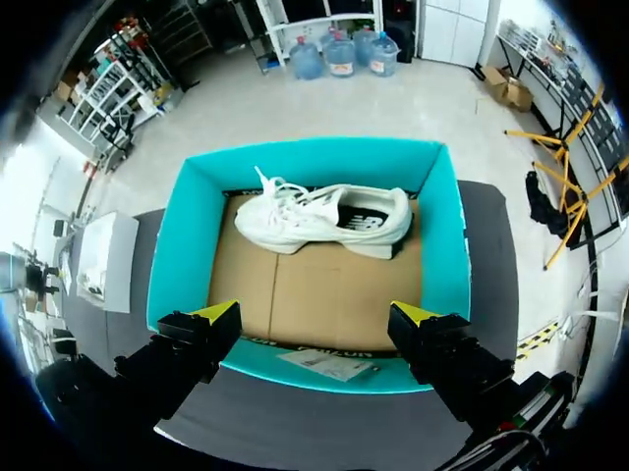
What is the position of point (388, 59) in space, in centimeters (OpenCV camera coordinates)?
(66.9, -158.9, 134.0)

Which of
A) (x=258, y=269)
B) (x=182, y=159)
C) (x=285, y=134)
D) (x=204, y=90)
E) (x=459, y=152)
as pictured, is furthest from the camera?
(x=204, y=90)

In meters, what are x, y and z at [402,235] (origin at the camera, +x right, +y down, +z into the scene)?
(0.119, 0.005, 0.270)

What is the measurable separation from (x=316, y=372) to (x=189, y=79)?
429.1 cm

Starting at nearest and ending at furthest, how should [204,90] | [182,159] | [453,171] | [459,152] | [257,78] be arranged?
[453,171], [459,152], [182,159], [257,78], [204,90]

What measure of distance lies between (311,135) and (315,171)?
1.29 meters

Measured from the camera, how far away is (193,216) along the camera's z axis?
32.7 centimetres

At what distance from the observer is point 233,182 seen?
0.36 m

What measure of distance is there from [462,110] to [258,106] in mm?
1934

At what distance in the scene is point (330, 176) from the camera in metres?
0.33

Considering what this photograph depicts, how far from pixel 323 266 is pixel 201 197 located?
0.26 meters

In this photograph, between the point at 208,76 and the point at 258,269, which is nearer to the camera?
the point at 258,269

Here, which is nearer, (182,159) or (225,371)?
(225,371)

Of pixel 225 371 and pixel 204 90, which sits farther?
pixel 204 90

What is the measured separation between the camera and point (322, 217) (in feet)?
0.84

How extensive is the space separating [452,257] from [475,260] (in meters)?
0.17

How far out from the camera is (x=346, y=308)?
0.32 metres

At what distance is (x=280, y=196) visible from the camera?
1.037 ft

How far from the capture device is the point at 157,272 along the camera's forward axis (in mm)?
243

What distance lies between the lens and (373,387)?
153 millimetres

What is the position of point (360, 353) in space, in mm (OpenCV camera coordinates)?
(69, 192, 281)

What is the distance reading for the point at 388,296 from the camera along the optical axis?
12.28 inches

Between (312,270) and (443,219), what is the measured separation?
8.81 inches
